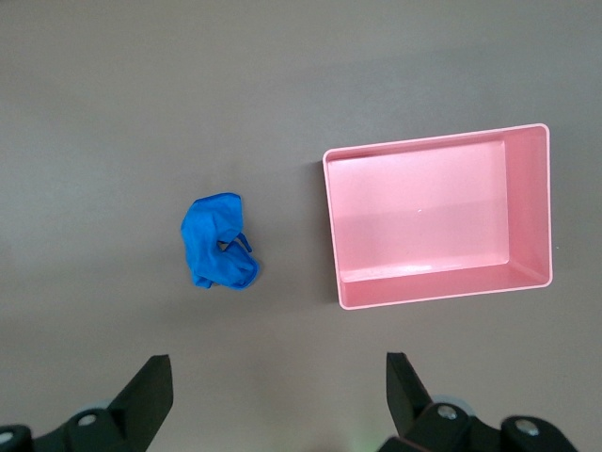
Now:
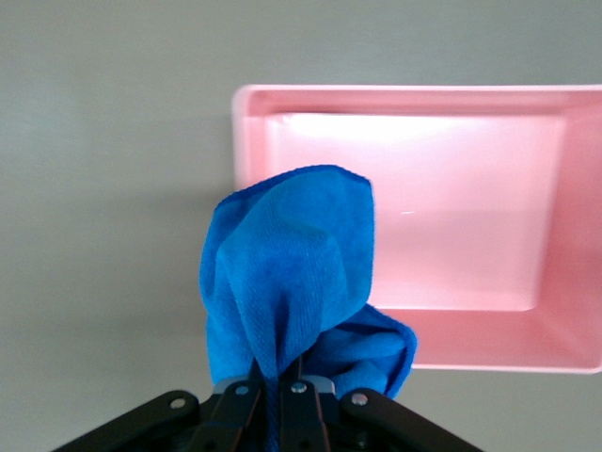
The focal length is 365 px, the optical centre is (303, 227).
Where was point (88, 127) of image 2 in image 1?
[218, 183]
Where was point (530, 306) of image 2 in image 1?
[506, 260]
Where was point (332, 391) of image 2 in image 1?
on the gripper
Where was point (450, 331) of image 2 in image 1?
[458, 279]
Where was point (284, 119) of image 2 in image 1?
[340, 162]
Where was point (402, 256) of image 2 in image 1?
[420, 238]
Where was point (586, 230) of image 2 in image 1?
[527, 205]
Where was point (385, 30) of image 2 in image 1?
[391, 105]
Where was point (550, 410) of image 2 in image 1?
[534, 330]
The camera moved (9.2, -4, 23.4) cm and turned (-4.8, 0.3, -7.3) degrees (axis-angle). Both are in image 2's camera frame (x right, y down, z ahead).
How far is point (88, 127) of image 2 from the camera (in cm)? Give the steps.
Match in image 1: (218, 183)
Lens distortion: small
Corrected for the turn = (218, 183) rotated by (4.8, -0.3, 7.3) degrees = (223, 141)
Disparity in x = 223 - 88 = 135 px
Pixels from centre = 223 - 303 = -80 px
Depth = (focal length · move right - pixels from centre · move ahead) / disparity = (365 · 9.2 - (-80) · 23.4) / 135 = (3358 - (-1872)) / 135 = 5230 / 135 = 38.7 cm
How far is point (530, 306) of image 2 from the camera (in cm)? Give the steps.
Match in image 1: (506, 260)
Lens distortion: small
Corrected for the turn = (506, 260) rotated by (4.8, -0.3, 7.3) degrees = (498, 254)
Disparity in y = 254 - 306 = -52 px
Pixels from centre = 254 - 227 = 27 px
Depth = (focal length · move down - pixels from centre · move ahead) / disparity = (365 · (-4) - 27 · 23.4) / (-52) = (-1460 - 631.8) / (-52) = -2091.8 / (-52) = 40.2 cm
